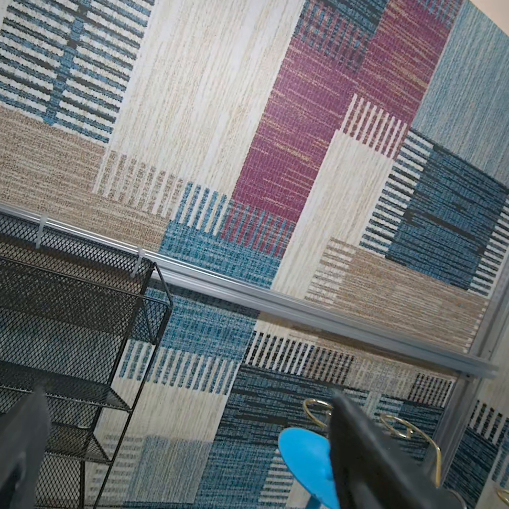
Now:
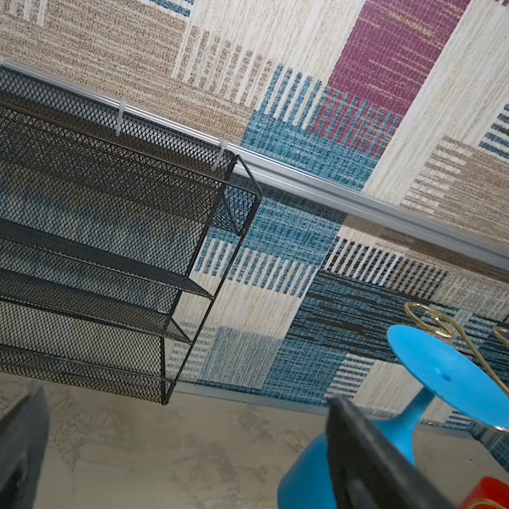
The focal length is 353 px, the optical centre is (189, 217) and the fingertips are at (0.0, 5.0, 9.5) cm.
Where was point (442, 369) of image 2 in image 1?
[326, 469]
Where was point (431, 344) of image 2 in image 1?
[318, 444]
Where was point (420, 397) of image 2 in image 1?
[311, 501]
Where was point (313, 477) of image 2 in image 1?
out of view
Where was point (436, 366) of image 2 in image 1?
[321, 466]
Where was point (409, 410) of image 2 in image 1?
out of view
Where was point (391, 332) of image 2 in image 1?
[285, 435]
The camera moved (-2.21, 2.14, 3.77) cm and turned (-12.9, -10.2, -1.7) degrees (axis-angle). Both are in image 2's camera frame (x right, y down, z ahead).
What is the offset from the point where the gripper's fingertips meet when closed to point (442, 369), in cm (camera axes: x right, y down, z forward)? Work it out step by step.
In image 1: (326, 469)
Lens distortion: small
Corrected for the turn = (326, 469) rotated by (12.9, 10.2, 1.7) degrees = (375, 383)
Parallax in x = 375 - 442 = -67 px
Pixels from centre = 375 - 189 = 186 px
Depth = (focal length · move right - pixels from centre · move ahead) / parallax = (353 · (-2.21) - 186 · 3.77) / (-67) = (-780.13 - 701.22) / (-67) = -1481.35 / (-67) = 22.1 cm
Right of the camera ≈ 15.9 cm
Down from the camera ≈ 8.9 cm
From the fingertips = (right, down, depth) - fingertips = (15.9, 8.9, 22.1) - (0.0, 5.0, 9.5) = (15.9, 3.9, 12.6) cm
Between the fingers? no
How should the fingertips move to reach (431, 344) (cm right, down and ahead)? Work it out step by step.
In image 1: (318, 444)
Lens distortion: small
Corrected for the turn = (318, 444) rotated by (12.9, 10.2, 1.7) degrees = (370, 361)
Parallax in x = 370 - 431 = -61 px
Pixels from centre = 370 - 189 = 181 px
Depth = (focal length · move right - pixels from centre · move ahead) / parallax = (353 · (-2.21) - 181 · 3.77) / (-61) = (-780.13 - 682.37) / (-61) = -1462.5 / (-61) = 24.0 cm
Right of the camera ≈ 16.6 cm
Down from the camera ≈ 8.1 cm
From the fingertips = (right, down, depth) - fingertips = (16.6, 8.1, 24.0) - (0.0, 5.0, 9.5) = (16.6, 3.1, 14.5) cm
Between the fingers? no
